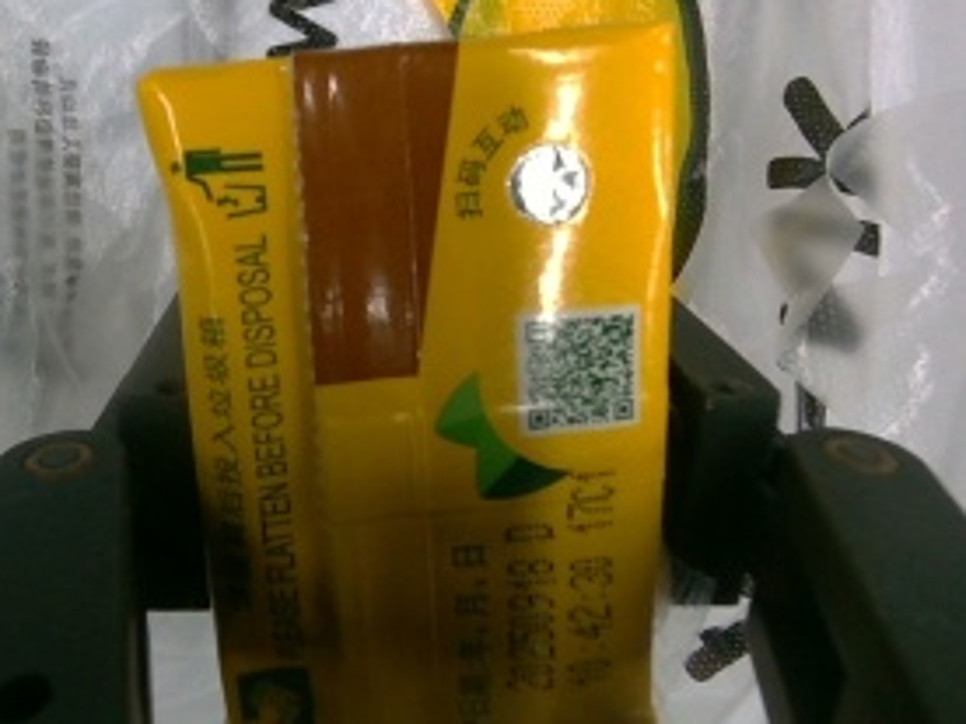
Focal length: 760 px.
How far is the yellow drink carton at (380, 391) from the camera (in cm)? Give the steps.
True size ≈ 4.3 cm
Endpoints: (193, 406), (664, 370)
Apparent size = √((664 - 193)² + (406 - 370)²) = 472 px
Depth = focal length · true size / apparent size = 760 · 4.3 / 472 = 6.9 cm
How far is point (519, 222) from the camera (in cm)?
6.4
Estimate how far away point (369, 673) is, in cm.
7.5
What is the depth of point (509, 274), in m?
0.065
